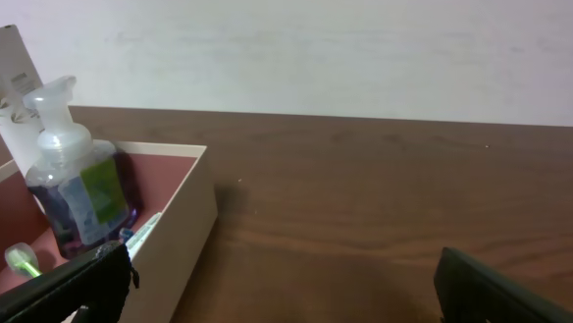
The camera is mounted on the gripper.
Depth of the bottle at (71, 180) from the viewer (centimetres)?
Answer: About 27.1cm.
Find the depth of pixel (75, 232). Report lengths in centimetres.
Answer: About 29.2cm.
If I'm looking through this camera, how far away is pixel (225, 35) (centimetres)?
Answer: About 55.6cm.
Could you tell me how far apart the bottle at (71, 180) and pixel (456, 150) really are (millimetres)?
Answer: About 507mm.
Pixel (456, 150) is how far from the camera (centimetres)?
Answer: About 49.9cm.
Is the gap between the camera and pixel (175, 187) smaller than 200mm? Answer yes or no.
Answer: No.
